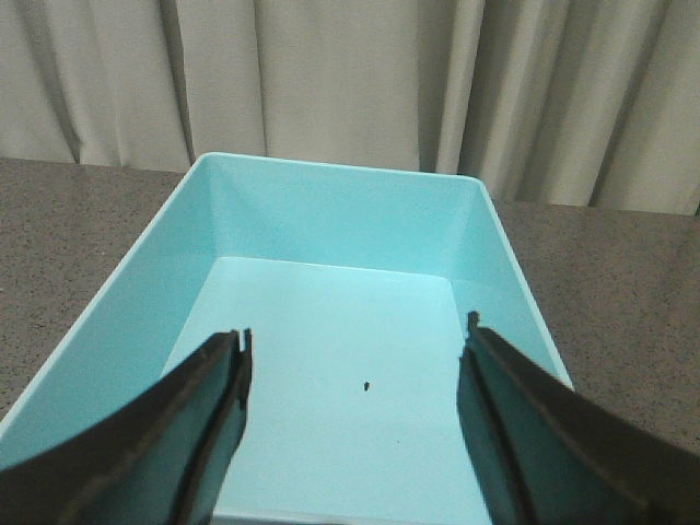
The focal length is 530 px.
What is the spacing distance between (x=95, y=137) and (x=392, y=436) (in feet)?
1.65

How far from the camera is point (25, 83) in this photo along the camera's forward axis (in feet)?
1.95

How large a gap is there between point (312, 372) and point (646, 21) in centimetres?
51.4

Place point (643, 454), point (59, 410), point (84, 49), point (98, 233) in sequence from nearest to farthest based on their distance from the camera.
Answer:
point (643, 454), point (59, 410), point (98, 233), point (84, 49)

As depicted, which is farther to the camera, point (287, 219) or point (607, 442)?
point (287, 219)

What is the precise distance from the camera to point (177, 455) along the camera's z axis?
0.266 feet

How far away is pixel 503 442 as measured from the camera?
0.09 m

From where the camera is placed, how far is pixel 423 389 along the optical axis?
1.240 ft

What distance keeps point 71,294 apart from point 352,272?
23.5 cm

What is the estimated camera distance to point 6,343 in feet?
1.27

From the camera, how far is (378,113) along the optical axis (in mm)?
612

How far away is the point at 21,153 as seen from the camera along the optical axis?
2.114 ft

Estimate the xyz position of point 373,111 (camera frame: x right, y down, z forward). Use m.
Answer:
(0.026, -0.145, 0.610)

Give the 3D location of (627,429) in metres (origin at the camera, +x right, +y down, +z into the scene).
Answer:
(0.038, 0.026, 0.075)

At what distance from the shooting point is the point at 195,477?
8.8 cm

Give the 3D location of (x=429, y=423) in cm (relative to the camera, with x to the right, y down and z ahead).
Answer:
(5.1, 12.2, 35.3)

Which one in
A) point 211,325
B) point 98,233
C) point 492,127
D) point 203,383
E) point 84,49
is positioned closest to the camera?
point 203,383

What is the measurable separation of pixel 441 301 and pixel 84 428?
29.4 centimetres

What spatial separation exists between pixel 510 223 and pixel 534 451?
56.1 centimetres

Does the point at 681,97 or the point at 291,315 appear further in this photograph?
the point at 681,97

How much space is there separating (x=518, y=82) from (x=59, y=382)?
1.792 ft

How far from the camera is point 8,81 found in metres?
0.59

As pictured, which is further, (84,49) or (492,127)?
(492,127)
